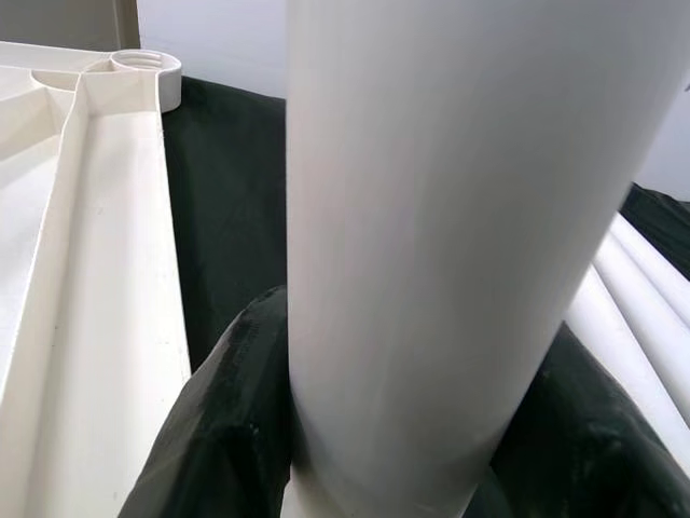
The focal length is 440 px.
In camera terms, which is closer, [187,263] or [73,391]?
[73,391]

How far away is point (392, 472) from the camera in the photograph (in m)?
0.061

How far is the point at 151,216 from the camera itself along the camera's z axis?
219 millimetres

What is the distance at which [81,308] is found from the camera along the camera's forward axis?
0.167 metres

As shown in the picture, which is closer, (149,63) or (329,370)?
(329,370)

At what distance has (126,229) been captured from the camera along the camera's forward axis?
208mm

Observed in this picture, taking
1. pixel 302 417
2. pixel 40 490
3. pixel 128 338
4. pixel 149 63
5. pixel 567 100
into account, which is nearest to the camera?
pixel 567 100

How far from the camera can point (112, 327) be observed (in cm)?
16.1

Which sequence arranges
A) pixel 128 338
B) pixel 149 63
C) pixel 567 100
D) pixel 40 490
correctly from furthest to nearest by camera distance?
pixel 149 63 → pixel 128 338 → pixel 40 490 → pixel 567 100

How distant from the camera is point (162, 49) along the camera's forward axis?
394mm

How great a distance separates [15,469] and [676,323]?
23.9 cm

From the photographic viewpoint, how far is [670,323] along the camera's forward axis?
182mm

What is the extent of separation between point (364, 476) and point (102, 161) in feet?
0.830

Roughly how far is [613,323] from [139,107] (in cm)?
31.5

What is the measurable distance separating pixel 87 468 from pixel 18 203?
0.147m

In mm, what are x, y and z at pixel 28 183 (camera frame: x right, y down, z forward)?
(-161, -34, 221)

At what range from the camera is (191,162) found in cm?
27.3

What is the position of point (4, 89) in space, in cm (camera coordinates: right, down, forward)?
(-19.2, -9.1, 24.6)

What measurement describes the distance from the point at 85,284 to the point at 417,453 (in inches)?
6.57

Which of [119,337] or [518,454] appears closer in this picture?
[518,454]

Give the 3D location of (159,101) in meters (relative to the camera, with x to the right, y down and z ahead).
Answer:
(-0.127, -0.101, 0.296)

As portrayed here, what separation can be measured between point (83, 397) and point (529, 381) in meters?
0.136

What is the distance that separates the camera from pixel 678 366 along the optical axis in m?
0.163
